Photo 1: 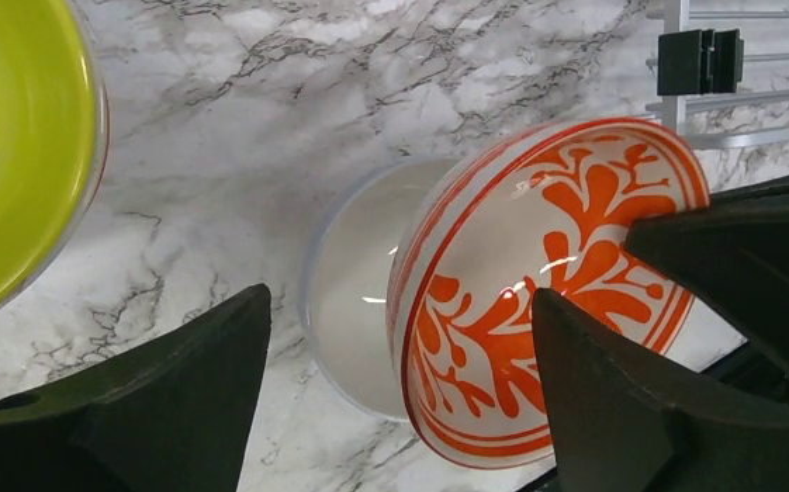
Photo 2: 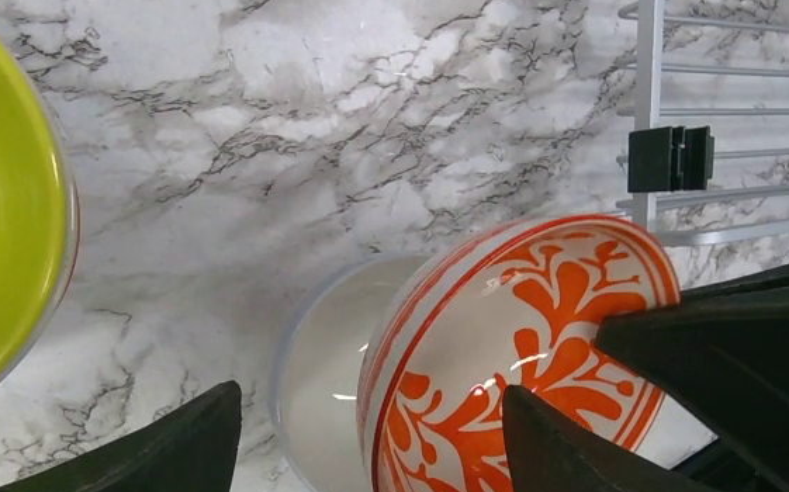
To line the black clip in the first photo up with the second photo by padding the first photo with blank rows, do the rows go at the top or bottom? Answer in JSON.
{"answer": "top"}
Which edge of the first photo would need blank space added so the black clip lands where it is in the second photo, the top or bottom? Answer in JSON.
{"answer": "top"}
